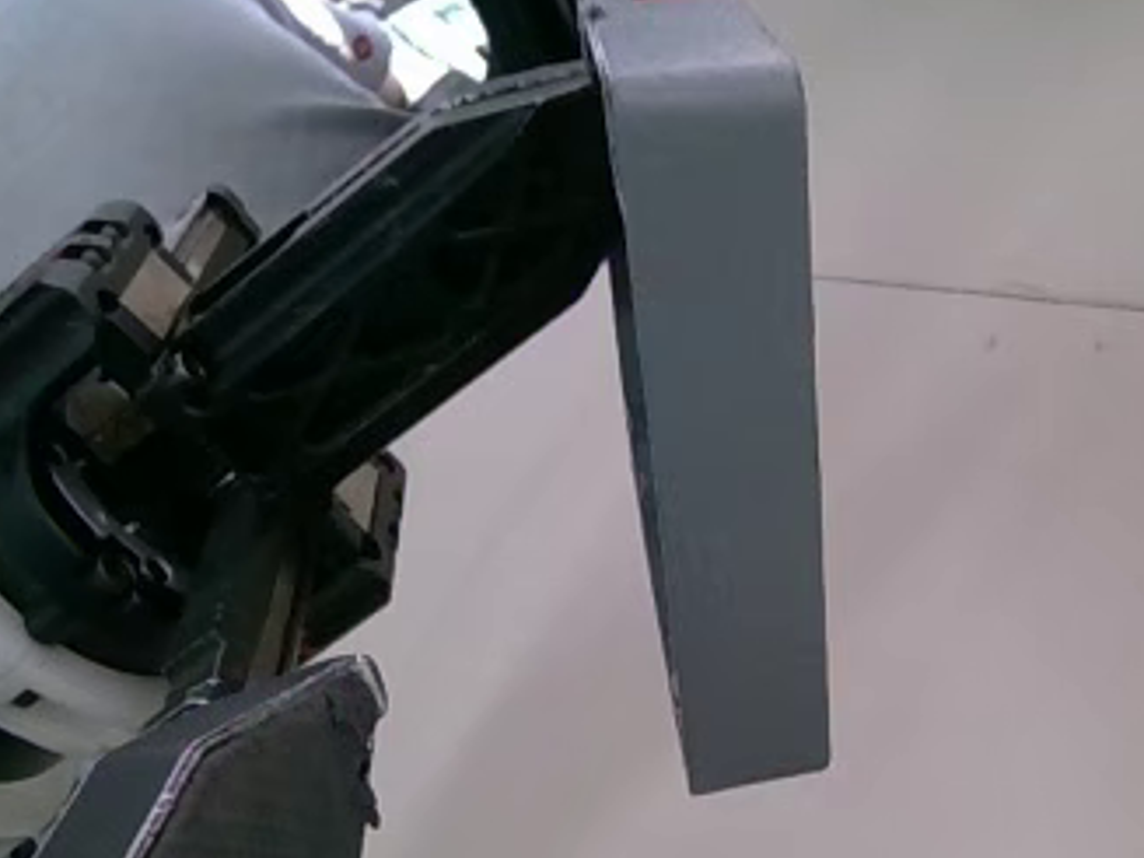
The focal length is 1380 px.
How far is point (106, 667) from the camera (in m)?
0.17
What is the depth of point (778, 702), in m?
0.14
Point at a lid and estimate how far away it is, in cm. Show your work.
Position in the image: (722, 376)
Endpoints: (625, 376), (812, 354)
Size in the image = sqrt((812 - 625)^2 + (376 - 354)^2) = 188 px
Actual size: about 1.6 cm
Depth = focal length * actual size / size in the image = 1380 * 1.6 / 188 = 11.7 cm
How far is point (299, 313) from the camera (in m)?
0.16
